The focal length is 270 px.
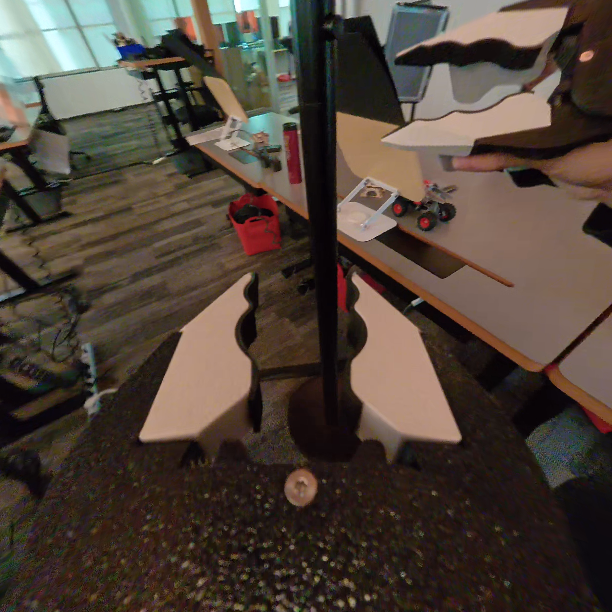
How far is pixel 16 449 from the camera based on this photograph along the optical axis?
3.913ft

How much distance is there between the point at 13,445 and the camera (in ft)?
3.953

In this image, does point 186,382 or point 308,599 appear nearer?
point 308,599

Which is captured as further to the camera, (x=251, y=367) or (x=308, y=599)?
(x=251, y=367)

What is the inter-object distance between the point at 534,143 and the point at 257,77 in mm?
6413

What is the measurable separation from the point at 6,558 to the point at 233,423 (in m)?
1.613

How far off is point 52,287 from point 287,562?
268.7 cm

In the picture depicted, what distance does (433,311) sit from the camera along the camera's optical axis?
739 mm

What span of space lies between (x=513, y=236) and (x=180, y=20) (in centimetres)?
655.9

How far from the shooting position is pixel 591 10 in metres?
0.162

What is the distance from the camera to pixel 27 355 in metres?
1.539

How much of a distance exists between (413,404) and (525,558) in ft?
0.103

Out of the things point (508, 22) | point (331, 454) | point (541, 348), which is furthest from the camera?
point (331, 454)

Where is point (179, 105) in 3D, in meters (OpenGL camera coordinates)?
(-1.854, 2.918, -3.838)

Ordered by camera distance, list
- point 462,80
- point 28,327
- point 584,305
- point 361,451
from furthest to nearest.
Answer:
point 28,327 > point 584,305 > point 462,80 > point 361,451

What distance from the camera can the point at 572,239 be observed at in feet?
2.497

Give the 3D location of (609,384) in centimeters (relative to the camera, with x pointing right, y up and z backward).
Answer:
(53.6, -13.9, -48.0)

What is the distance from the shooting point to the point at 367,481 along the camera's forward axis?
5.1 cm

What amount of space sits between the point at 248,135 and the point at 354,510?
2.180 meters

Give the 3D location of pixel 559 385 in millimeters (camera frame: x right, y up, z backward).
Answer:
(474, -149, -508)

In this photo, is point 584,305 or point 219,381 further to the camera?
point 584,305

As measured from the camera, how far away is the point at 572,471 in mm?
1001

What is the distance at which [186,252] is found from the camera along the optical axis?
7.066 feet
